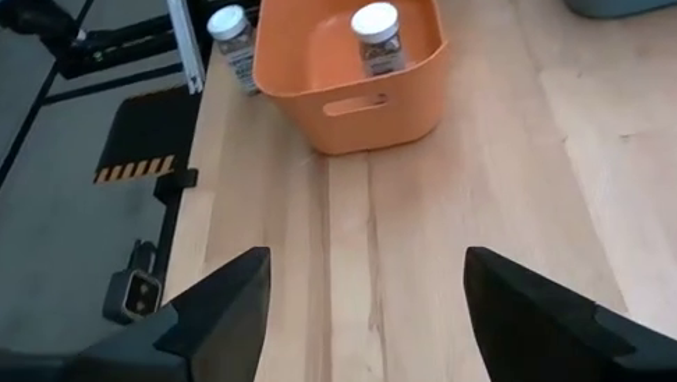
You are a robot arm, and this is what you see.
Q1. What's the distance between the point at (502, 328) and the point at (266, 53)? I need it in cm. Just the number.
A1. 42.8

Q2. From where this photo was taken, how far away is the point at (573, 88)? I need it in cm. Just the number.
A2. 46.4

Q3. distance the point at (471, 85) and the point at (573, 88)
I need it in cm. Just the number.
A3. 10.0

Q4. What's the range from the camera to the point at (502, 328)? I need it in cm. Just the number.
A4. 8.8

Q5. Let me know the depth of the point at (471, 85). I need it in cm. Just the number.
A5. 50.2

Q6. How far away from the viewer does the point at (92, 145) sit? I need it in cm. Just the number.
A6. 203.7

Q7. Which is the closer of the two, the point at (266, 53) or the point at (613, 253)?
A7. point at (613, 253)

